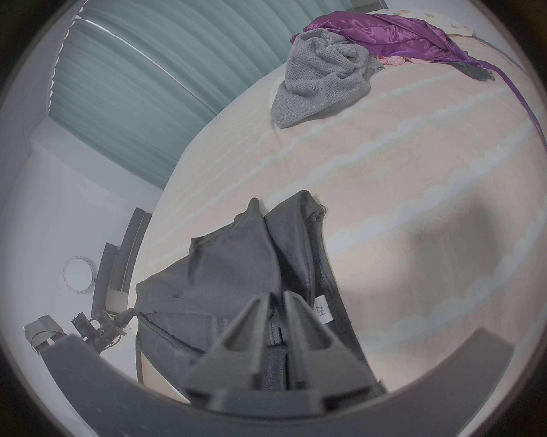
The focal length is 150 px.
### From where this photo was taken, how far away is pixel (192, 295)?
190 millimetres

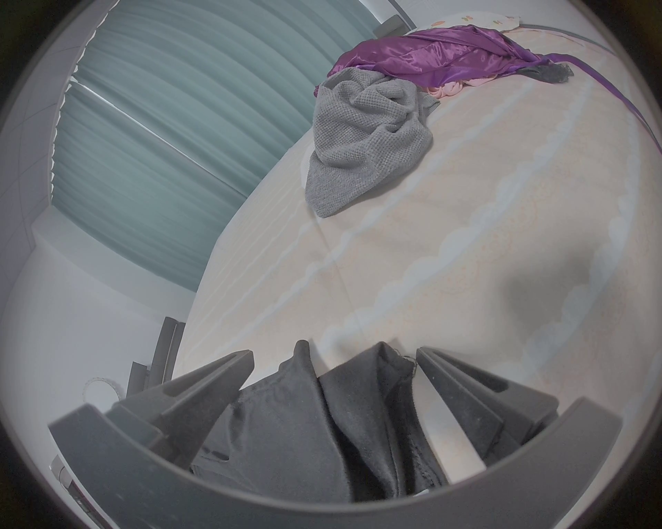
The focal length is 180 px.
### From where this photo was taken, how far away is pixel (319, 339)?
143 millimetres

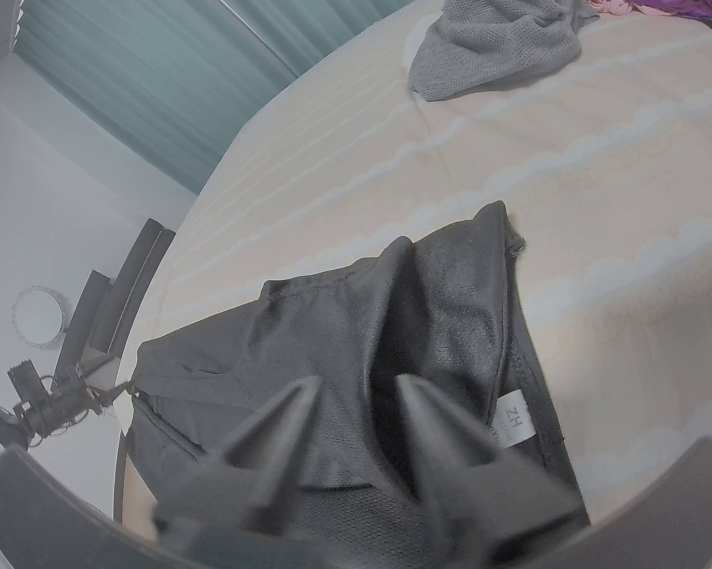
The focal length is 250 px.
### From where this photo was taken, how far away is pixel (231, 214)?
428 millimetres

